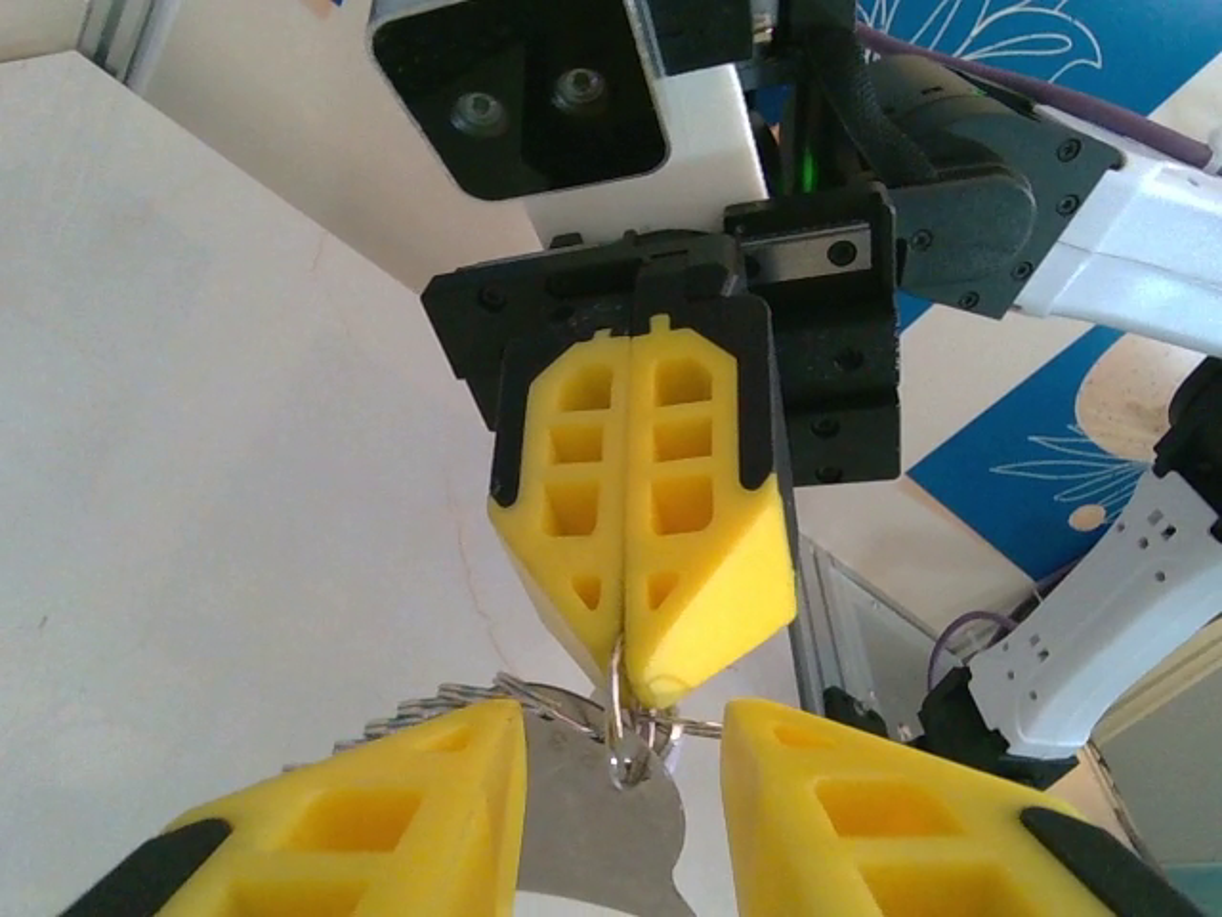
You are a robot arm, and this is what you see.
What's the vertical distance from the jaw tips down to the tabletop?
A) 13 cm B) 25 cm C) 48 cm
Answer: B
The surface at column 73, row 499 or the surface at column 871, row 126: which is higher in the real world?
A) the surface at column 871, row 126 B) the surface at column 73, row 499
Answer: A
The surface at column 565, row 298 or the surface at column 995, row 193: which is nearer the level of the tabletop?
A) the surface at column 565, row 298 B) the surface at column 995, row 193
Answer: A
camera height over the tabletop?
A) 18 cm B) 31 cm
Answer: B
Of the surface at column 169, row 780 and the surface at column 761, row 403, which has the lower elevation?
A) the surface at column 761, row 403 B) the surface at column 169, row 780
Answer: B
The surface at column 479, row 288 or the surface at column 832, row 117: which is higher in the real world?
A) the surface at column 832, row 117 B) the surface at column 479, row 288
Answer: A
